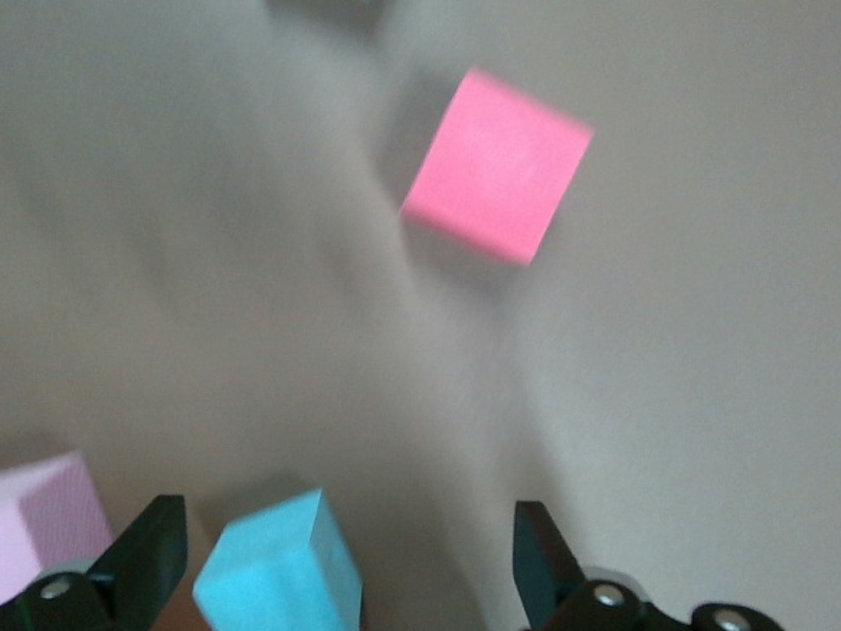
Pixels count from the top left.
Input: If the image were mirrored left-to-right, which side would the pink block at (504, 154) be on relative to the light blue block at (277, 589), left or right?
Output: Left.
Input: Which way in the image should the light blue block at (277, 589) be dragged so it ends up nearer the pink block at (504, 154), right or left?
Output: Right.
